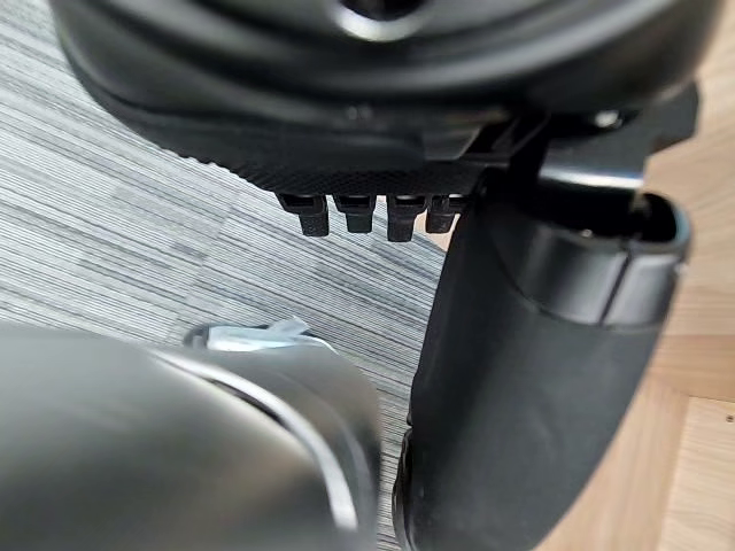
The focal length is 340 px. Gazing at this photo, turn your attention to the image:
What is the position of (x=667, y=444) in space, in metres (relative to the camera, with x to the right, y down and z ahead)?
(0.556, 0.298, 0.663)

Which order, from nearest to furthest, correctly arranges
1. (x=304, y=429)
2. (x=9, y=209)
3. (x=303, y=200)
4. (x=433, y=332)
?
(x=433, y=332) < (x=304, y=429) < (x=303, y=200) < (x=9, y=209)

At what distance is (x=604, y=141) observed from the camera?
48 mm

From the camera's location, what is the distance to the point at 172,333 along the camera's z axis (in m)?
0.503

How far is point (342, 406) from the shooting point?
200 mm

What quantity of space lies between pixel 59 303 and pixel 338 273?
387 mm

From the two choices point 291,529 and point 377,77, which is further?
point 291,529

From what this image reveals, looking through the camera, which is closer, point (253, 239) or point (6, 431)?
point (6, 431)

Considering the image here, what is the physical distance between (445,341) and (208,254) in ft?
1.795

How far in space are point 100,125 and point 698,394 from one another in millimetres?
1093

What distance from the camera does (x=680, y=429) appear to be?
65.6 cm

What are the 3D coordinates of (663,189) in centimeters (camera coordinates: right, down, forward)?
(23.8, -8.7, 29.0)

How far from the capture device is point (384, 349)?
59.7 cm

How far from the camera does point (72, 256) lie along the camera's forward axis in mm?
473

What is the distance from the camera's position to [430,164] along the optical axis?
6.5 centimetres

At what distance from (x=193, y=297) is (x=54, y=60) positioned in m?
0.396

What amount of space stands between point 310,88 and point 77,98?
670mm

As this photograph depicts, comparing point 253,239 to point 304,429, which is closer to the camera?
point 304,429

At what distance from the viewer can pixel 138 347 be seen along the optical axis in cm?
11.8

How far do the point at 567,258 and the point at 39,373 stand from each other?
0.082 metres

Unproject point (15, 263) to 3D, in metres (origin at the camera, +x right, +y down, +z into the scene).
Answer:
(-0.492, -0.038, 0.452)

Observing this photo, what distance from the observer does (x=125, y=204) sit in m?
0.498

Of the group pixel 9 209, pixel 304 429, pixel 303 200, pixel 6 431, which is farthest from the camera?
pixel 9 209
